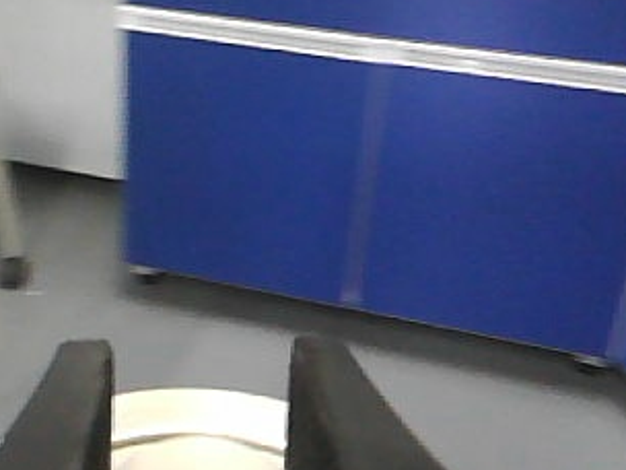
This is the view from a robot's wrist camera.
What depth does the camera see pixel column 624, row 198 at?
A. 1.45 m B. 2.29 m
A
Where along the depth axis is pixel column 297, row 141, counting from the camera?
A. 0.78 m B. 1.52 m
B
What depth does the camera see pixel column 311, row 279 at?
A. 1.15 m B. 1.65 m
B
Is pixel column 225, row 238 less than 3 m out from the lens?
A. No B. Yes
B
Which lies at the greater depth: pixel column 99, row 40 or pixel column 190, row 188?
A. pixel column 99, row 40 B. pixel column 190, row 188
A
